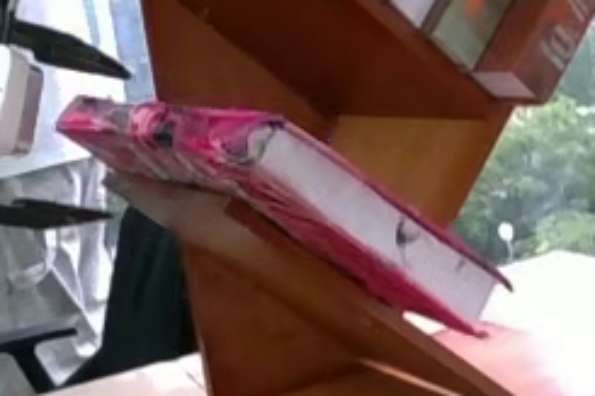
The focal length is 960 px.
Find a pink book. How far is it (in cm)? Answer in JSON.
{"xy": [280, 185], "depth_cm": 37.3}
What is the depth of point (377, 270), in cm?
40.8
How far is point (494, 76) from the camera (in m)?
0.46
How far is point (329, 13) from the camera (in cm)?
48.1
